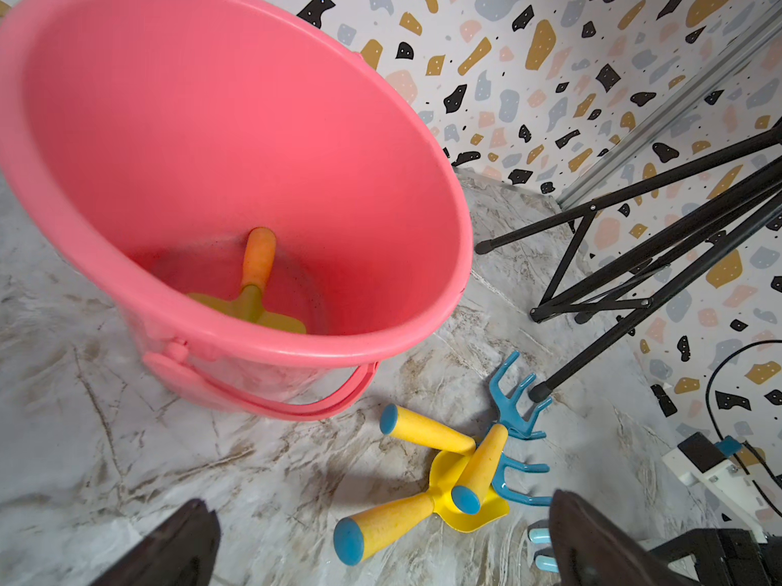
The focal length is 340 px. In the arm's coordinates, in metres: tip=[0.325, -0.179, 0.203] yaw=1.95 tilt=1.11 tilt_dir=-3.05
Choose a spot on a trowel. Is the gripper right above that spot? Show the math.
Trowel: pixel (258, 264)
Going straight down, the gripper lands at: (248, 535)
Offset right in the picture ≈ -0.038 m, ignoring height (the point only appears right of the landing spot because of the viewpoint)
Offset up in the picture ≈ 0.169 m
Picture right, in the arm's axes = (cos(yaw), sin(yaw)) = (cos(1.95), sin(1.95)) = (-0.370, 0.929)
Picture up, in the arm's axes = (-sin(yaw), cos(yaw)) = (-0.929, -0.370)
Move = offset right · picture right + offset up · picture up = -0.038 · (-0.370, 0.929) + 0.169 · (-0.929, -0.370) = (-0.143, -0.098) m
New position = tip + move = (0.325, -0.179) + (-0.143, -0.098) = (0.182, -0.277) m
Length of the move = √((-0.143)² + (-0.098)²) = 0.173 m
Lined up (within 0.02 m)? 0.173 ≥ 0.02, so no
